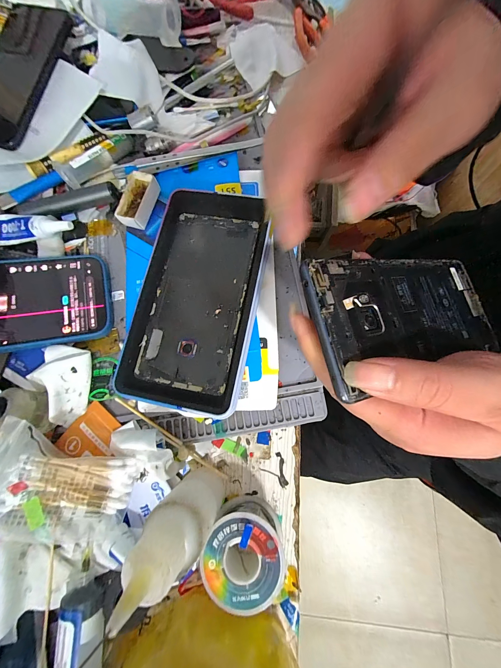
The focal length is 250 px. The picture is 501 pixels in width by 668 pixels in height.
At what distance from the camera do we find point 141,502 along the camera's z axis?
19.3 cm

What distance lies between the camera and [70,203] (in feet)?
0.80

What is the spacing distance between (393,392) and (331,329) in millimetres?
40

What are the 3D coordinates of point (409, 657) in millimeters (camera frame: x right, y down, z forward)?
(460, 933, 712)

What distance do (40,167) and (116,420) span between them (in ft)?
0.85

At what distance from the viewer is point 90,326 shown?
0.22 m

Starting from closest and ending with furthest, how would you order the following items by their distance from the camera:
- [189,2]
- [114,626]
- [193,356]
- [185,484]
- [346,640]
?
[114,626] → [185,484] → [193,356] → [189,2] → [346,640]

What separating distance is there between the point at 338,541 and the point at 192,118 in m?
1.13

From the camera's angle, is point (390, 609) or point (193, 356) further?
point (390, 609)

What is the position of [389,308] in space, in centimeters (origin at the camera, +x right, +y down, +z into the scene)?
(8.1, -1.5, 14.3)

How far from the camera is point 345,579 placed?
77.9 centimetres

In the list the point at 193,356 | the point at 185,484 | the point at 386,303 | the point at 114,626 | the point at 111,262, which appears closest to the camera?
the point at 114,626

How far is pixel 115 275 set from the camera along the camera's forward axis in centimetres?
24.5

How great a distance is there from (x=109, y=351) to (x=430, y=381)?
23.4 centimetres

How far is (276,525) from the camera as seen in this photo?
186mm

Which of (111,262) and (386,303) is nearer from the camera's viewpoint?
(386,303)

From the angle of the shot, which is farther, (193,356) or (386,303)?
(193,356)

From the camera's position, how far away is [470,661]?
0.69 m

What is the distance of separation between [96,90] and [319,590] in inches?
48.47

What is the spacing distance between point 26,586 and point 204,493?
14.3cm

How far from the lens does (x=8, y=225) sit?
0.24m

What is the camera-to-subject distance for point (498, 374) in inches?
4.35

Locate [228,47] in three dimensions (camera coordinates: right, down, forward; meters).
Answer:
(-0.026, -0.336, 0.289)
